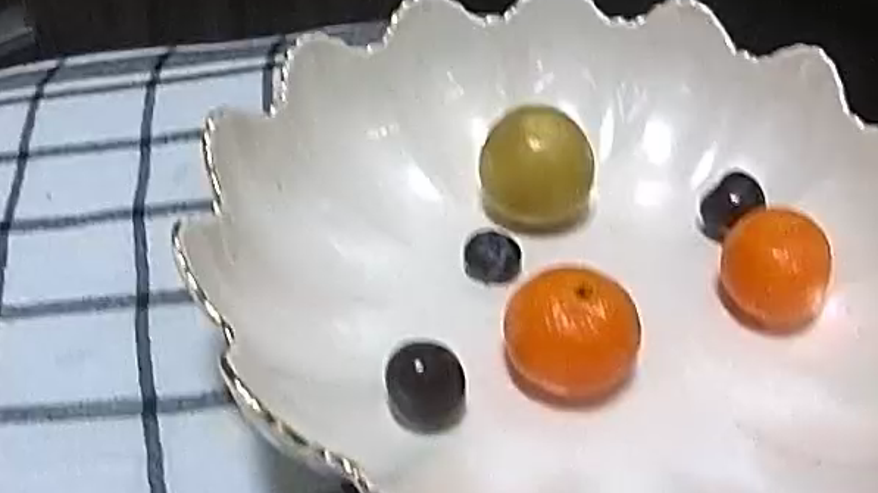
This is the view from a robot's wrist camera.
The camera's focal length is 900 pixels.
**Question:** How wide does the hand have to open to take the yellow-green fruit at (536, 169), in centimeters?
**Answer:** About 4.6 cm.

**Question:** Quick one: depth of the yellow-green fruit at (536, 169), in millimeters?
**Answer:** About 351 mm.

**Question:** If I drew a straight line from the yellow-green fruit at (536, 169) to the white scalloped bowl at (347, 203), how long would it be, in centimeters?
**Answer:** About 7.8 cm.

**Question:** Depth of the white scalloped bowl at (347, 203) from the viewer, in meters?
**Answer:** About 0.369 m.

